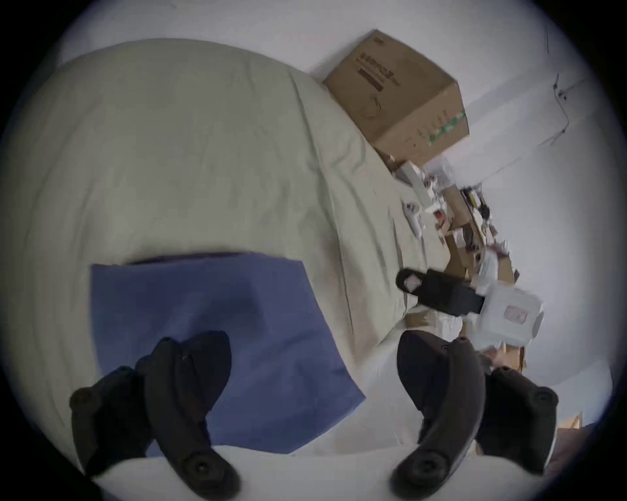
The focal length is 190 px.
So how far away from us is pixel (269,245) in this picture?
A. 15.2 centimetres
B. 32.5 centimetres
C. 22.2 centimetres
C. 22.2 centimetres
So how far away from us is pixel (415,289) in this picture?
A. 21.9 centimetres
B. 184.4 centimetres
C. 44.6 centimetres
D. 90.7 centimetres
A. 21.9 centimetres
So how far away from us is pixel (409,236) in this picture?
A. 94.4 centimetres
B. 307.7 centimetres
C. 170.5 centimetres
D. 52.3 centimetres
D. 52.3 centimetres
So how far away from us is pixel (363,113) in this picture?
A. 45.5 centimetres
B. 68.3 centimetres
B. 68.3 centimetres
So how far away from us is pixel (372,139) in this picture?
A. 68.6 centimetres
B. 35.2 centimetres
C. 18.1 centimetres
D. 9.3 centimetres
A. 68.6 centimetres
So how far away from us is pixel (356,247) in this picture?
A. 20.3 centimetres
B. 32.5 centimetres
B. 32.5 centimetres
